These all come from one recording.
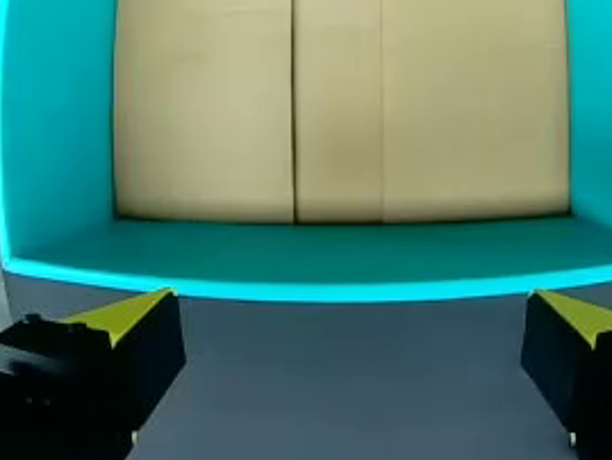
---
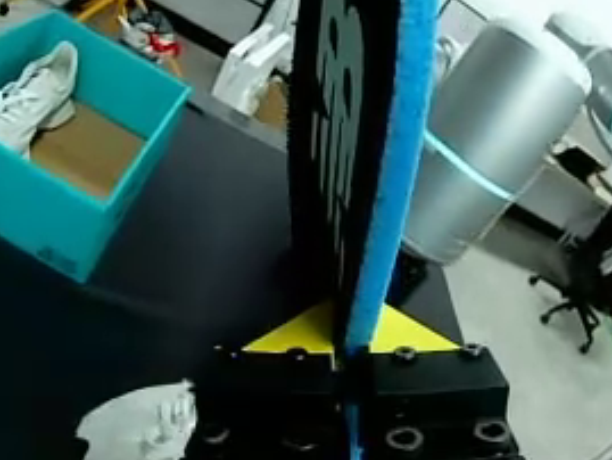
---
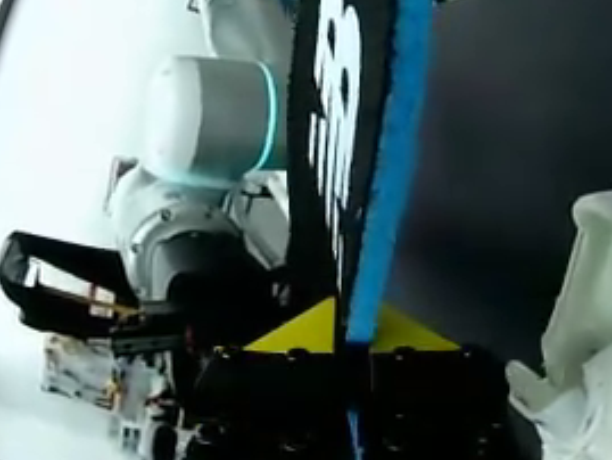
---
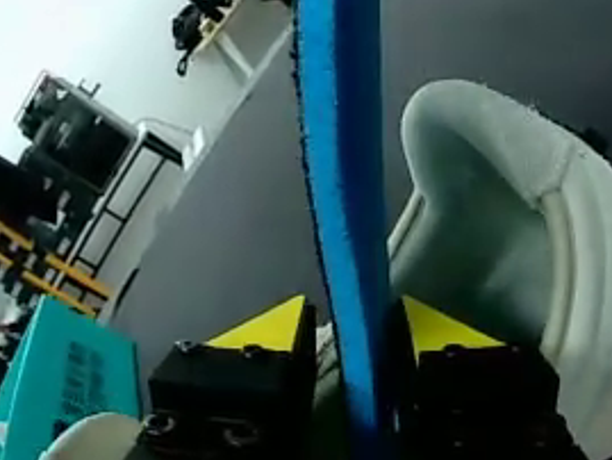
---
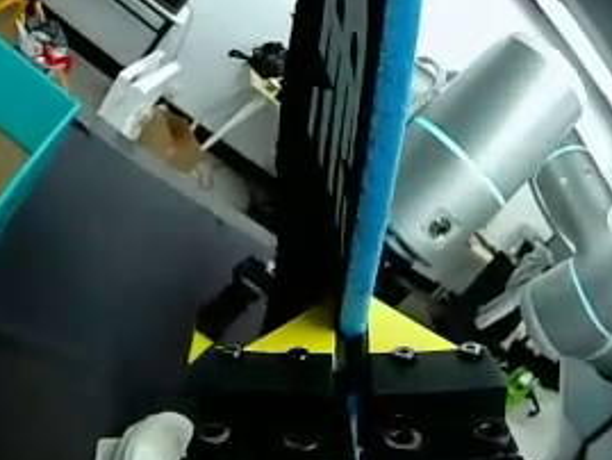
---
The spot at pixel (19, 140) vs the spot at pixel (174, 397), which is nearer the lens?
spot at pixel (174, 397)
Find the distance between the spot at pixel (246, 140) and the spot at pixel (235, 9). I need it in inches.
36.4
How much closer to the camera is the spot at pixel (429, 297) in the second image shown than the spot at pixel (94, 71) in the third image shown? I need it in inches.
71.6
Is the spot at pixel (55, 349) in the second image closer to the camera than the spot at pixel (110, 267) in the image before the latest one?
yes
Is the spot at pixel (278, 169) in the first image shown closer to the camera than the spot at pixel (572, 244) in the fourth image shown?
no
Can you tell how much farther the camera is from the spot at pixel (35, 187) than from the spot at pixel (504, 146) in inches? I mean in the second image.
6.5
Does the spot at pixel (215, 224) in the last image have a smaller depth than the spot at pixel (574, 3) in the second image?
yes
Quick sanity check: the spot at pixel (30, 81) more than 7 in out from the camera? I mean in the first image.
yes
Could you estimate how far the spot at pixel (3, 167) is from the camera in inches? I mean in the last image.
25.8
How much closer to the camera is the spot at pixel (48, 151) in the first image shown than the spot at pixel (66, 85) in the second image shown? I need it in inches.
15.8
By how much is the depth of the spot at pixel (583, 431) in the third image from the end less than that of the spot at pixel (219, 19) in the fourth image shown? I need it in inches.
81.1
